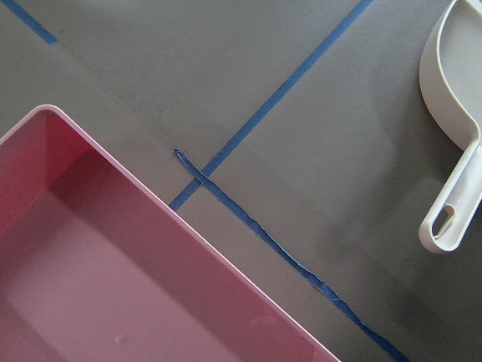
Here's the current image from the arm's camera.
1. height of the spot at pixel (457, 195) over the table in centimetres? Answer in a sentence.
The spot at pixel (457, 195) is 6.7 cm above the table.
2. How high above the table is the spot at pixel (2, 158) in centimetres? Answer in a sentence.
Measured up from the table, the spot at pixel (2, 158) is at 8.3 cm.
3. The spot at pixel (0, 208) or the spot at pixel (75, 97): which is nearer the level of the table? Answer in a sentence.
The one that's lower is the spot at pixel (75, 97).
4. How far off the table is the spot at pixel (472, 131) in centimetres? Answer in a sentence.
The spot at pixel (472, 131) is 5.2 cm above the table.
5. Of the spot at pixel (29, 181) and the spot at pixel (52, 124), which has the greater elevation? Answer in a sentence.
Of the spot at pixel (29, 181) and the spot at pixel (52, 124), the spot at pixel (52, 124) is higher.
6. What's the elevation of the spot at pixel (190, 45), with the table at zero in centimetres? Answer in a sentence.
The spot at pixel (190, 45) is 0.0 cm above the table.
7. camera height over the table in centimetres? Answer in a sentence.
The camera is 38.9 cm above the table.
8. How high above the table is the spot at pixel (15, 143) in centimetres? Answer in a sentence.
Relative to the table, the height of the spot at pixel (15, 143) is 8.6 cm.
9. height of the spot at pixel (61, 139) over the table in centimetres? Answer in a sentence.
The spot at pixel (61, 139) is 5.1 cm above the table.
